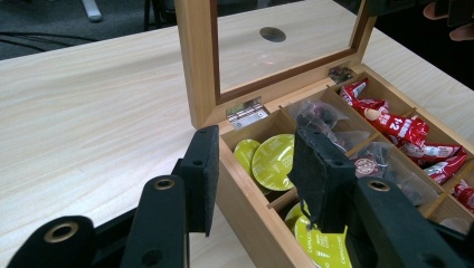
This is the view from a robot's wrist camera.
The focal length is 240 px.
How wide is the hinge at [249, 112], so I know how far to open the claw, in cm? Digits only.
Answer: 1.9
